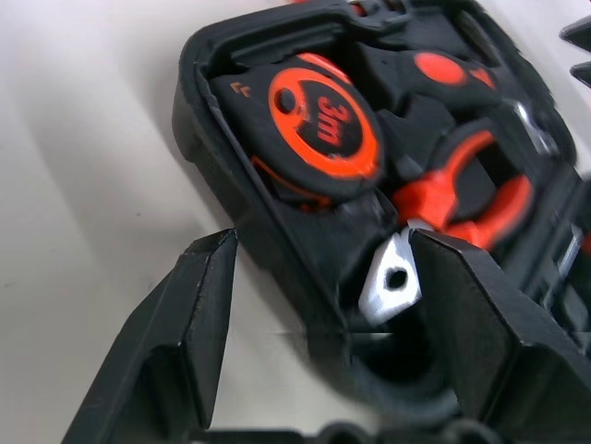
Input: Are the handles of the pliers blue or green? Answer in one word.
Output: Red
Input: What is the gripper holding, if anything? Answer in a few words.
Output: Nothing; its jaws are open.
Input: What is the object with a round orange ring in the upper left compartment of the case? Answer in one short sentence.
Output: It is a 3m tape measure.
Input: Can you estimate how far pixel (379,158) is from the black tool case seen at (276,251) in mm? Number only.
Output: 54
